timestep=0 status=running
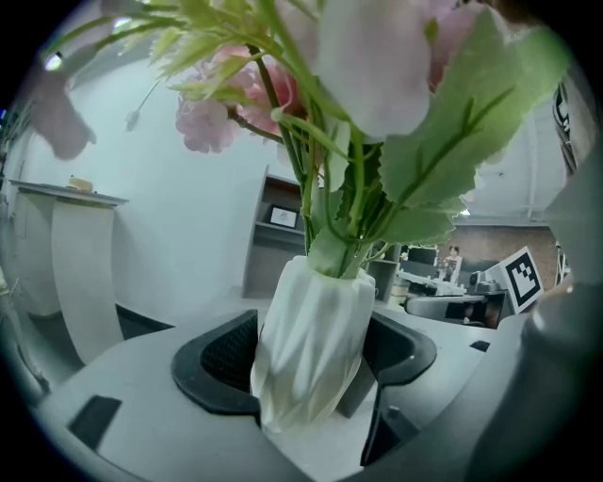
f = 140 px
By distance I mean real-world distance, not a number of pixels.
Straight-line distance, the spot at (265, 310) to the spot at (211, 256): 39 cm.
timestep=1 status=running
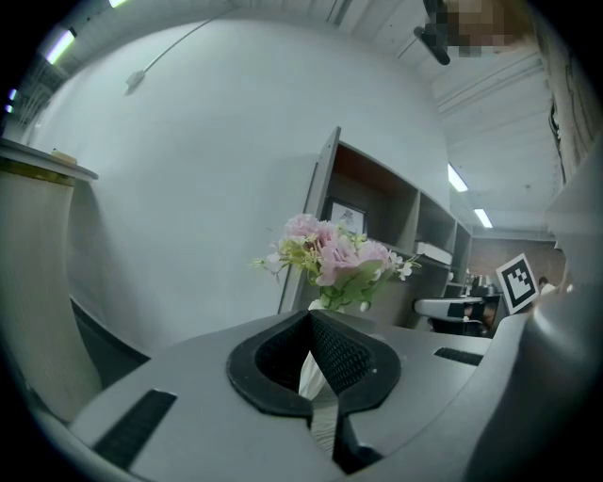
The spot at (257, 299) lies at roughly 40 cm from the camera.
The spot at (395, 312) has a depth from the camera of 52 cm.
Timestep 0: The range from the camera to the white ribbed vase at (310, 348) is 7 cm.
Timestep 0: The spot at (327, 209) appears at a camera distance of 8 cm.
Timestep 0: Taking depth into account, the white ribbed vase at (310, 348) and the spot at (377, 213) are 9 cm apart.
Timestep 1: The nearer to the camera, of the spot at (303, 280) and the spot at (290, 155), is the spot at (303, 280).
